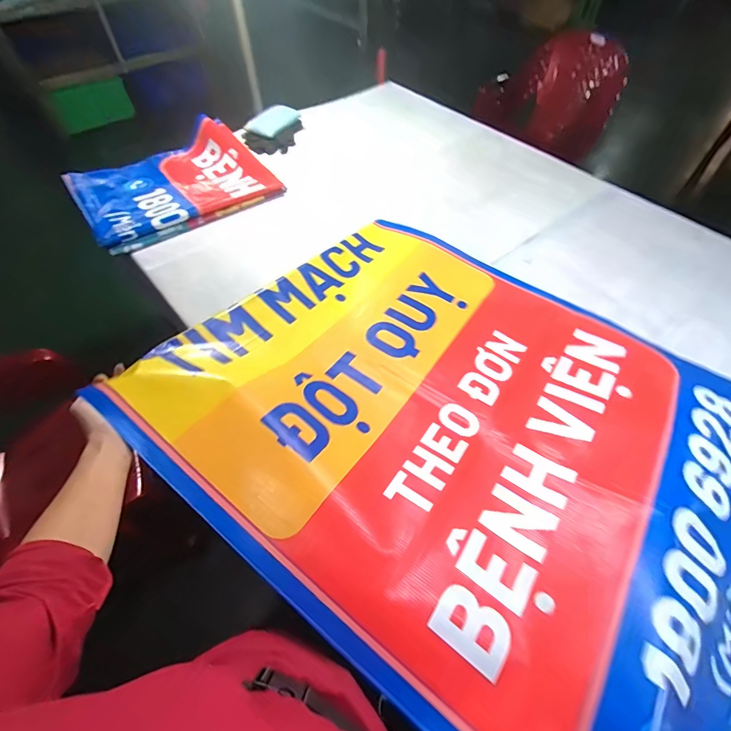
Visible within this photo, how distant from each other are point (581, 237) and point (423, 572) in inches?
38.38

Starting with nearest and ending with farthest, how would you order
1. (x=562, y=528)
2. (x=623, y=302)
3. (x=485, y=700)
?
(x=485, y=700)
(x=562, y=528)
(x=623, y=302)

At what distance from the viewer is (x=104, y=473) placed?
44.6 cm

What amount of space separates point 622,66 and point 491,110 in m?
0.60

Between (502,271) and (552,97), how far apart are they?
1.55 metres

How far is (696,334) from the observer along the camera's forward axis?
84.4 cm

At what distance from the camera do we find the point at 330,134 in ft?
4.47

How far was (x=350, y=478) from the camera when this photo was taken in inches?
22.10

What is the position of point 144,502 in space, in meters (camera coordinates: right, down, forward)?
(-0.562, 0.349, 0.985)

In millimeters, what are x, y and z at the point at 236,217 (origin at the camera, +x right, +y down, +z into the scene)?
(-359, -411, 1076)

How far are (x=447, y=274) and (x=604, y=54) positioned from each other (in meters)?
1.64

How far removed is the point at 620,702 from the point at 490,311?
24.46 inches

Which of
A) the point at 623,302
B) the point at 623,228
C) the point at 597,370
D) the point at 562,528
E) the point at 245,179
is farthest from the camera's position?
the point at 245,179

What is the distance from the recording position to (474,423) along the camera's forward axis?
0.67 m

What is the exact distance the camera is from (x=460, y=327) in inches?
31.24

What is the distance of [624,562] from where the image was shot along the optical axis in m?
0.51

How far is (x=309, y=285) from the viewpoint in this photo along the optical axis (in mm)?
810

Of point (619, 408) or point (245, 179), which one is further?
point (245, 179)

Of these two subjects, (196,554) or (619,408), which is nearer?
(619,408)

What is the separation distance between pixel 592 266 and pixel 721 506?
624mm

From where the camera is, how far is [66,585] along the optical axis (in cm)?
33.0

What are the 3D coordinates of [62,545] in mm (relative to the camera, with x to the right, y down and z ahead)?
(-281, 168, 360)

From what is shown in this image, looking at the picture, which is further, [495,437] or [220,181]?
[220,181]
